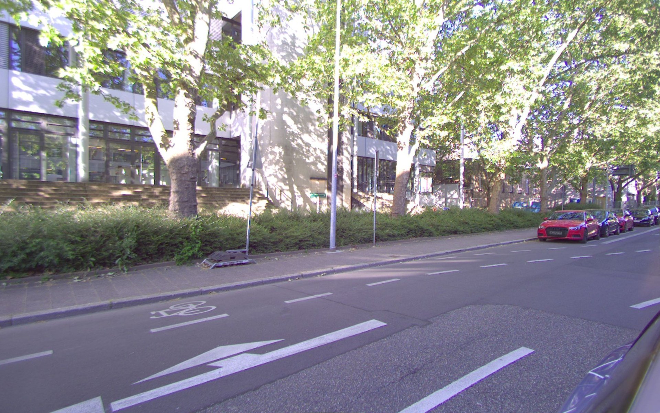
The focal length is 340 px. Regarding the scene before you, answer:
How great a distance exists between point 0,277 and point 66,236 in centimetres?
113

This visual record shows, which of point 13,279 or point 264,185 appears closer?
point 13,279

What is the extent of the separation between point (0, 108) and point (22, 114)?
0.91 meters

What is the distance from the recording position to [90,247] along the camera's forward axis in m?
6.81

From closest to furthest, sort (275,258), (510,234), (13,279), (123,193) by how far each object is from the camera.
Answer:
1. (13,279)
2. (275,258)
3. (123,193)
4. (510,234)

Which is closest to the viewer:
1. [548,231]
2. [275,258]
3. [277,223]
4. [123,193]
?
[275,258]

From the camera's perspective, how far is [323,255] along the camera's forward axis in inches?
385

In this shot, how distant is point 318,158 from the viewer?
20.6 meters

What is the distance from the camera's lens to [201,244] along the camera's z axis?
8.13 m

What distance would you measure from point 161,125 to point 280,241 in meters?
4.32

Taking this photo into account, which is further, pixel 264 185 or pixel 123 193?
pixel 264 185

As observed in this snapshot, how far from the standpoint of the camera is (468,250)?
39.1ft

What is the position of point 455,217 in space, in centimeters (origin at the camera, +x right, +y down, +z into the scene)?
(651, 72, 1702)

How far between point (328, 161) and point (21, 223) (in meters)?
16.1

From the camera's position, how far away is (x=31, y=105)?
52.1 feet

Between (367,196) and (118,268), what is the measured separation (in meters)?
18.1

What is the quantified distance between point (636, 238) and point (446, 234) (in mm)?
9172

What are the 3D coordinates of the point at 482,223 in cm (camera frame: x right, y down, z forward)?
(809, 106, 1764)

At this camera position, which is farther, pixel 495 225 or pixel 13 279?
pixel 495 225

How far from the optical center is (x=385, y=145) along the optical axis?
31879 millimetres

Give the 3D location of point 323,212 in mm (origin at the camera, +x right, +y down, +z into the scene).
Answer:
(-59, 367, 12813)

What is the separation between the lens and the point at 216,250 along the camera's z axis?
814 centimetres

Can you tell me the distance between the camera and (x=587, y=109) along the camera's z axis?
1078 inches
